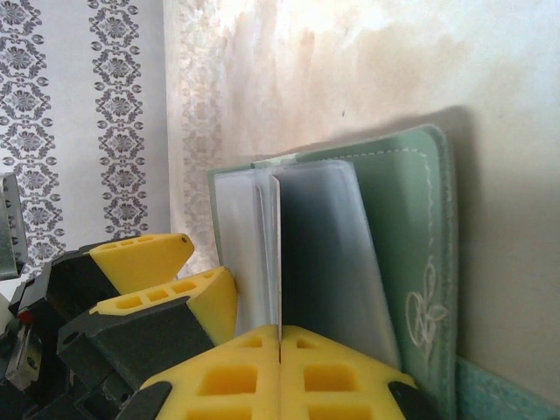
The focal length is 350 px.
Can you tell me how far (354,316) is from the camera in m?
0.088

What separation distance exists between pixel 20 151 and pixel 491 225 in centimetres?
64.1

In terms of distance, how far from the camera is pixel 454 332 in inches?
2.43

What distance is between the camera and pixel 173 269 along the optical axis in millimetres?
239

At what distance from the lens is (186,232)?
0.401 meters

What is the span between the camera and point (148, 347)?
13.1 centimetres

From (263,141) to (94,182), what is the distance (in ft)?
1.697

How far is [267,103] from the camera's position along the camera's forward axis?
143mm

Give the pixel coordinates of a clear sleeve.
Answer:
(241, 245)

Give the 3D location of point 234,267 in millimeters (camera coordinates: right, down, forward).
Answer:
(-23, 26, 169)

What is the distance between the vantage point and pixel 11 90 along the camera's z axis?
0.500 metres

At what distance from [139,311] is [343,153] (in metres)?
0.099

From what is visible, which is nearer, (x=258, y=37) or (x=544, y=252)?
(x=544, y=252)

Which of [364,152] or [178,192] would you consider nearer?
[364,152]

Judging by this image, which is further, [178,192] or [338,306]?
[178,192]

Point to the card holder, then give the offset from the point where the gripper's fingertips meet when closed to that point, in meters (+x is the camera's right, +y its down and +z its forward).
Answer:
(420, 228), offset (0.027, -0.032, -0.027)

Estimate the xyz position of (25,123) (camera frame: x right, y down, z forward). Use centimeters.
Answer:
(-38.5, -13.6, 51.5)

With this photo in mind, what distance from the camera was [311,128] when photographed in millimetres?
109

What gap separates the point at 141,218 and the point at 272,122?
53.3 cm
